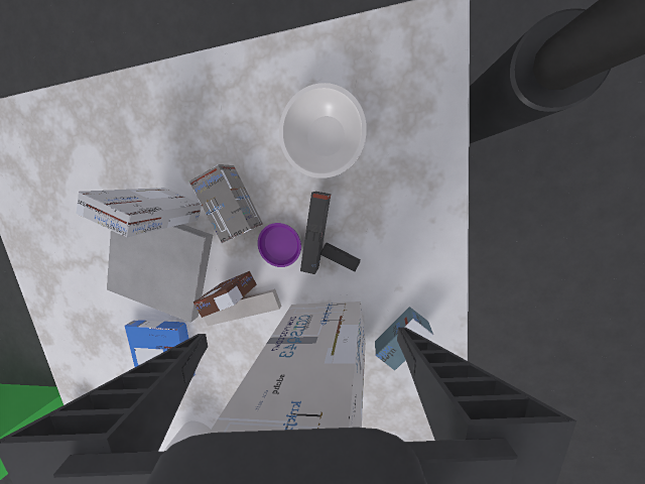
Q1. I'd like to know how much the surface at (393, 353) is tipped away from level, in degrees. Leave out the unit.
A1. 0

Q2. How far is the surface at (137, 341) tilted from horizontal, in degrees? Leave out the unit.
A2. 0

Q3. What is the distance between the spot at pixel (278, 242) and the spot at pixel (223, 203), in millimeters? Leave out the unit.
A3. 90

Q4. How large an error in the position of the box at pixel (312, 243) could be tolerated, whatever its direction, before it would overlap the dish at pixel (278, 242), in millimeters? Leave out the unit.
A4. 7

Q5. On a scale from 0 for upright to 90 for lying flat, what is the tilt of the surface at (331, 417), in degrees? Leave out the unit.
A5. 0

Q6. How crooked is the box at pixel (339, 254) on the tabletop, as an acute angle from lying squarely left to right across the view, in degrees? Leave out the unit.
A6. 25

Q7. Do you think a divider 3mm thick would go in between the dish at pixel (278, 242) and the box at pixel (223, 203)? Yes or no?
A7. yes

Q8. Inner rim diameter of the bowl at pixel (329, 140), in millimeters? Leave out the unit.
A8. 92

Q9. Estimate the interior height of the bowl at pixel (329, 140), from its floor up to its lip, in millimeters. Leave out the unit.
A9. 30

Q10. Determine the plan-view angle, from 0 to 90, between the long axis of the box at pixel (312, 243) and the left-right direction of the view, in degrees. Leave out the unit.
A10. 81

